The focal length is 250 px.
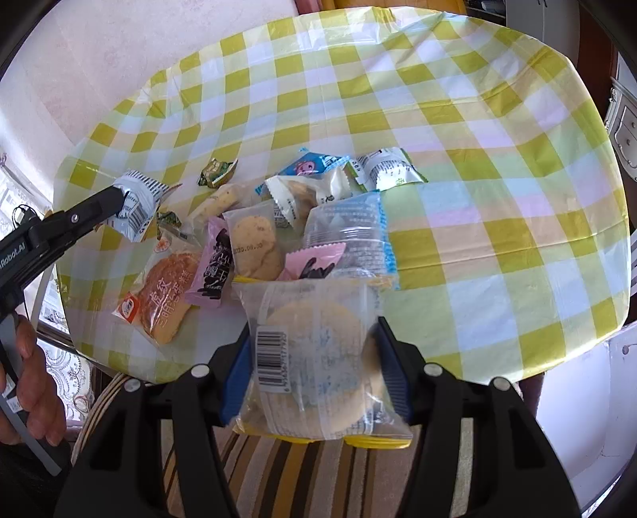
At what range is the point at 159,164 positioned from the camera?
0.39 m

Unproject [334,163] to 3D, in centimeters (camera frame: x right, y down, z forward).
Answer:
(1.6, -9.2, 21.3)

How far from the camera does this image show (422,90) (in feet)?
0.96

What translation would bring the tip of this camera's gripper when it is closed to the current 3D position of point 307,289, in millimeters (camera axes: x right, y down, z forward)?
(-5, -24, -21)

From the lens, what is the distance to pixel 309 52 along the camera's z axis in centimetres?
36.6

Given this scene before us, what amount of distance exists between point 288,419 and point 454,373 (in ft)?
0.41

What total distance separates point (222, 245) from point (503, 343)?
0.25m

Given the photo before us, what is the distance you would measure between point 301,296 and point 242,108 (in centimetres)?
44.2

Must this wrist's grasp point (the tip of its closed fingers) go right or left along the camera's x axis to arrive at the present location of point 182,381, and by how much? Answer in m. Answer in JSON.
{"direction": "left", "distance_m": 0.047}

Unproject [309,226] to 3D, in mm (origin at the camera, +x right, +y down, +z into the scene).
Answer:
(-6, -27, 184)

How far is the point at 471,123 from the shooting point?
0.25 meters

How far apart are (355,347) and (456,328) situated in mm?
110

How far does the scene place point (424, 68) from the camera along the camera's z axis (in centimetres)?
29.7

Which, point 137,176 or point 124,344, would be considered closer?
point 137,176

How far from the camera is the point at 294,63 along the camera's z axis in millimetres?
374

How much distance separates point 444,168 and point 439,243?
0.10 meters

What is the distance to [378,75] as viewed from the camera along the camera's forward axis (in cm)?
33.0

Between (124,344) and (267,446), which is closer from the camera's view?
(267,446)

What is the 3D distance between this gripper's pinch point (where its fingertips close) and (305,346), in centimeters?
2.8

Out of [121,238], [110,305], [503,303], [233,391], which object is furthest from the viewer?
[121,238]

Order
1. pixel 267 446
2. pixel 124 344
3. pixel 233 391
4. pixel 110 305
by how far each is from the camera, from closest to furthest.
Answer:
pixel 233 391 → pixel 267 446 → pixel 124 344 → pixel 110 305

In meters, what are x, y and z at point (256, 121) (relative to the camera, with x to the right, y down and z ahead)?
(-0.105, -0.245, 0.368)

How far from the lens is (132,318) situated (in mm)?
176

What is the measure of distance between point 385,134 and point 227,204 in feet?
0.71

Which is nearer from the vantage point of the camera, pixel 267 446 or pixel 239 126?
pixel 267 446

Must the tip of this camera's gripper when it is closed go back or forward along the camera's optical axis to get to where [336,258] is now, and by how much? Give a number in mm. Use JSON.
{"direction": "forward", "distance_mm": 39}

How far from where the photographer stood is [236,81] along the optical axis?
0.39 meters
